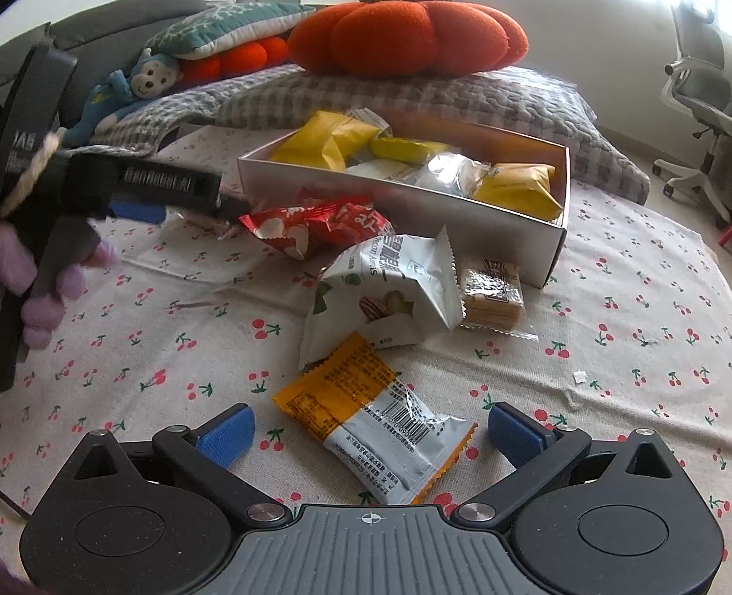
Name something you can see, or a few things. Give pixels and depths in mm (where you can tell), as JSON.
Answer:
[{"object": "white nut bag", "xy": [386, 295], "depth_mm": 157}, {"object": "toy monkey", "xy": [145, 85], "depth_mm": 551}, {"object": "office chair", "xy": [699, 85]}, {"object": "orange-and-white packet", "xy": [375, 425], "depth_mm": 133}, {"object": "cracker pack", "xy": [491, 291], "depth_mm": 177}]

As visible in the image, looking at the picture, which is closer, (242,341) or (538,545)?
(538,545)

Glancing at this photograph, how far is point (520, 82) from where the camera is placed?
49.5 cm

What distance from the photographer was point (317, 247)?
21.6 cm

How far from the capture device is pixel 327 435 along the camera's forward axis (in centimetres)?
13.3

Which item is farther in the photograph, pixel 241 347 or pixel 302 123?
pixel 302 123

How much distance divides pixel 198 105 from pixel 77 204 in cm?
51.8

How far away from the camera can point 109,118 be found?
539 millimetres

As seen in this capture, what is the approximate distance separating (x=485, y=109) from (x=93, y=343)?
45.3 cm

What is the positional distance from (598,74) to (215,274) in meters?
2.262

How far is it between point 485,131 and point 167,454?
1.265 ft

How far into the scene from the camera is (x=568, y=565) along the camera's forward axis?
3.6 centimetres

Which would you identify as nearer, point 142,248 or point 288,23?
point 142,248

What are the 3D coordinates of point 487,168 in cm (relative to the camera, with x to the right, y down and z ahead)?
(10.3, -11.2, 28.4)

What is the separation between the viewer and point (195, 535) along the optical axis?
4.5 cm

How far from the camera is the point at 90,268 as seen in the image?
0.842 feet

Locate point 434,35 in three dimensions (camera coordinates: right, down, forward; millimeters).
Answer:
(83, -329, 355)

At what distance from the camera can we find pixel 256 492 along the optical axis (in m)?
0.061
